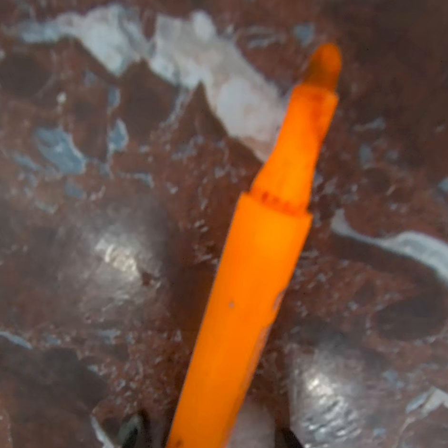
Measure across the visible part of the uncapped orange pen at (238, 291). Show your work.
Real size: about 1.5 cm
Edges: (213, 283), (280, 305)
Size in the image = sqrt((280 - 213)^2 + (305 - 283)^2) = 71 px
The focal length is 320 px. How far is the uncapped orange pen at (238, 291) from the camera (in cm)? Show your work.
Depth = focal length * real size / size in the image = 320 * 1.5 / 71 = 6.8 cm
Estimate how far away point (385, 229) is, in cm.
7.2
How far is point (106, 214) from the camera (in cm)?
7.4
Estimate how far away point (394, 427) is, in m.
0.091
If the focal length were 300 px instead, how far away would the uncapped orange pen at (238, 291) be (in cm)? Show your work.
Depth = focal length * real size / size in the image = 300 * 1.5 / 71 = 6.3 cm
